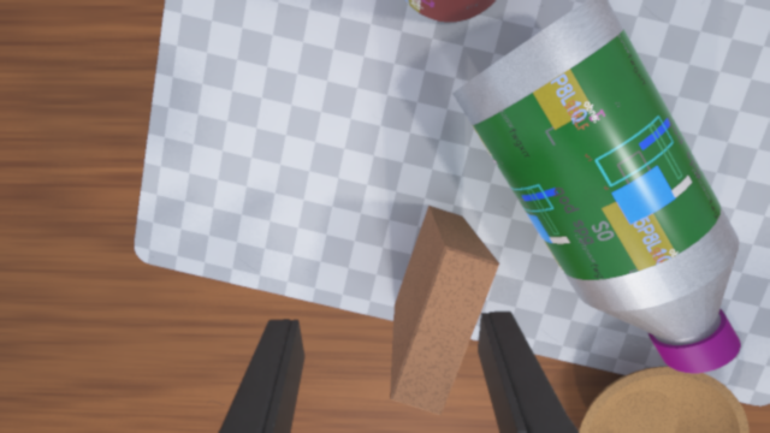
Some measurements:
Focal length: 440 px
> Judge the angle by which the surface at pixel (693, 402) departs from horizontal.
36 deg.
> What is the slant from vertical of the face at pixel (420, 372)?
90 deg.
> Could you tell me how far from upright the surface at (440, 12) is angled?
0 deg.
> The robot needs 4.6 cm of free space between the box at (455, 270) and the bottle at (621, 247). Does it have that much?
No.
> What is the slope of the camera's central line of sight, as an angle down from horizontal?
80 deg.
